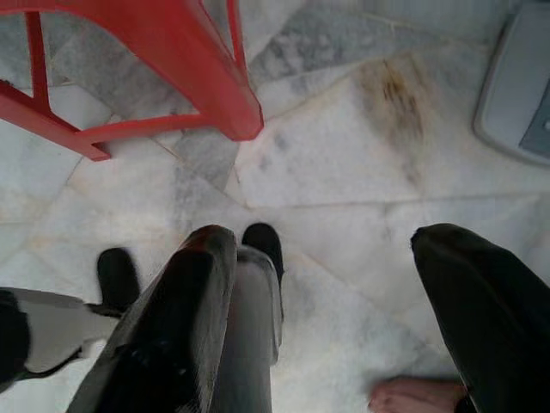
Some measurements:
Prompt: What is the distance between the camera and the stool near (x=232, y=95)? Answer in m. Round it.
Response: 0.46 metres

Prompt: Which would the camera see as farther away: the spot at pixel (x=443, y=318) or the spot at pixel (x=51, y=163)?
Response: The spot at pixel (x=51, y=163)

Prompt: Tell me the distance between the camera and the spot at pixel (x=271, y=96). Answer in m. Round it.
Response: 0.65 metres

